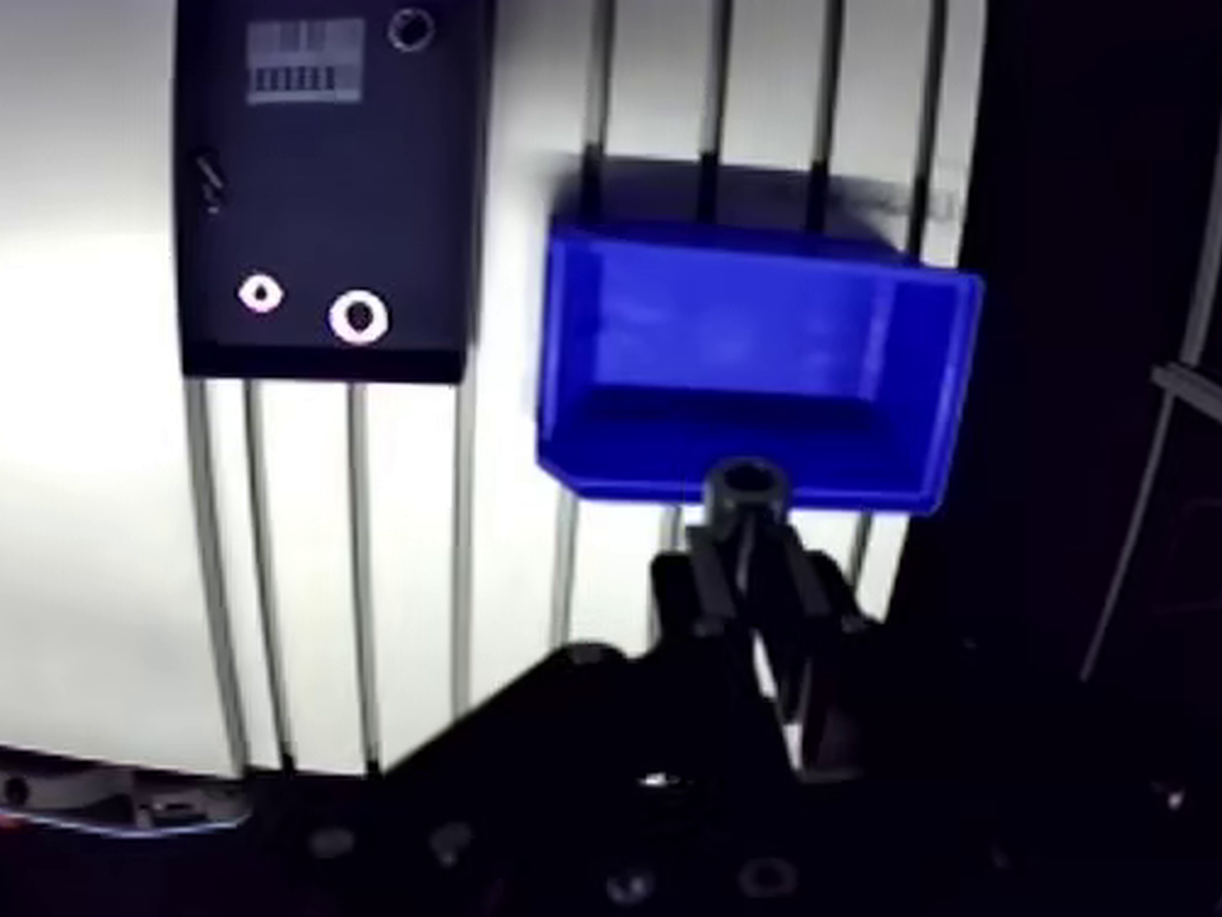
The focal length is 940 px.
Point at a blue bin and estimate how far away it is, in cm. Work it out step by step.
Position in the image: (764, 345)
Opposite edges: (542, 357), (966, 378)
Size in pixels = √((966 - 542)² + (378 - 357)²) = 425 px
Physical size ≈ 17.4 cm
Depth = focal length × physical size / size in pixels = 940 × 17.4 / 425 = 38.5 cm
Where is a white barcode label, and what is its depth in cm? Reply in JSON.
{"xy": [303, 49], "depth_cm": 35.2}
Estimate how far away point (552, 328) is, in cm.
37.6
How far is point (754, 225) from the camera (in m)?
0.398
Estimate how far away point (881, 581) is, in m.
0.469
